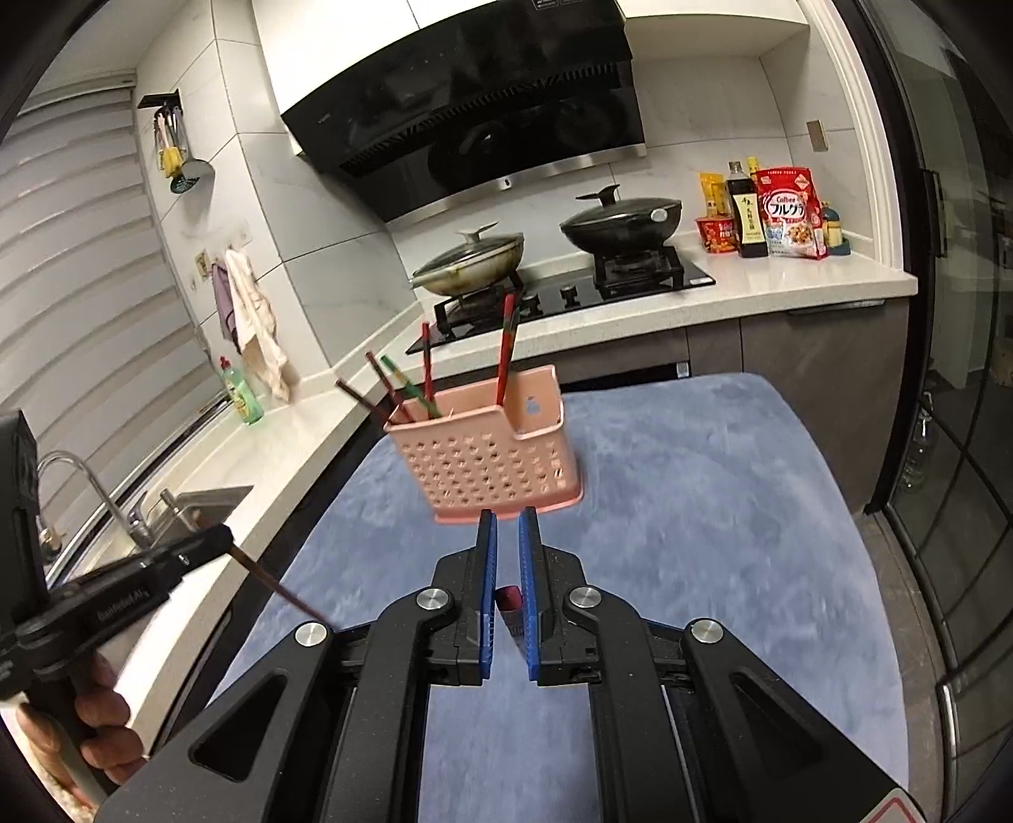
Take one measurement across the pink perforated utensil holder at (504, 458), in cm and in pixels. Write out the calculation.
True size ~ 15.3 cm
Opposite edges: (467, 385), (497, 515)
Apparent size = sqrt((497 - 467)**2 + (515 - 385)**2) = 133 px
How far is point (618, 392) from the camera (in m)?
0.60
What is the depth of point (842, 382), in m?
0.67
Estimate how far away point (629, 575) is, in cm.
32.9
